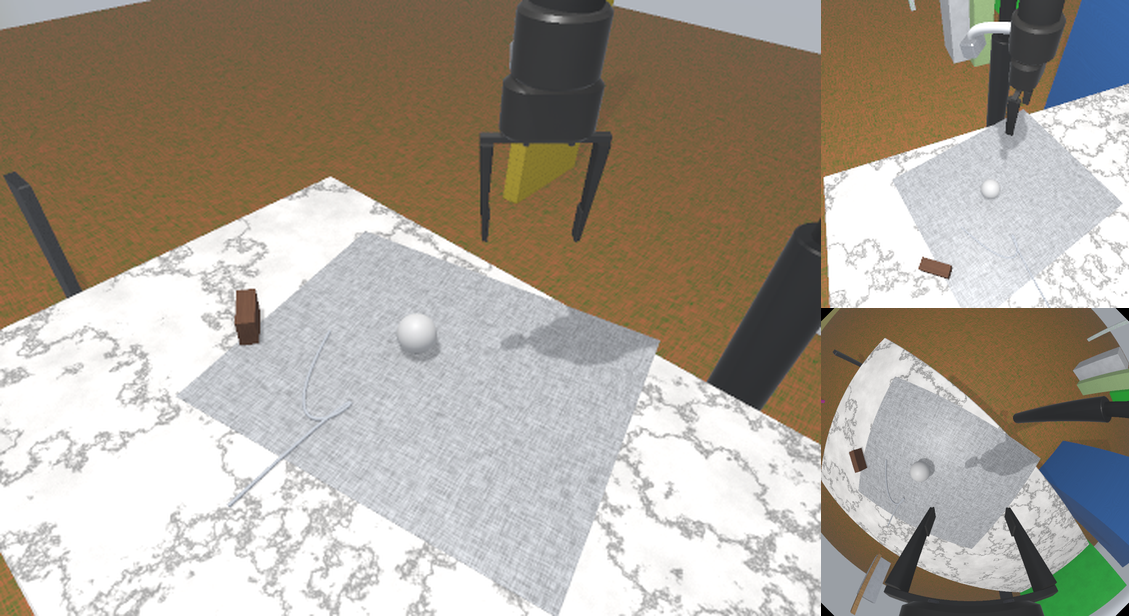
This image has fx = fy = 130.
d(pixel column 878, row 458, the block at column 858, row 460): 6.0 centimetres
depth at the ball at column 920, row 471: 22.7 centimetres
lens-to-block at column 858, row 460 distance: 22.4 centimetres
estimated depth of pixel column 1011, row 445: 26.8 centimetres
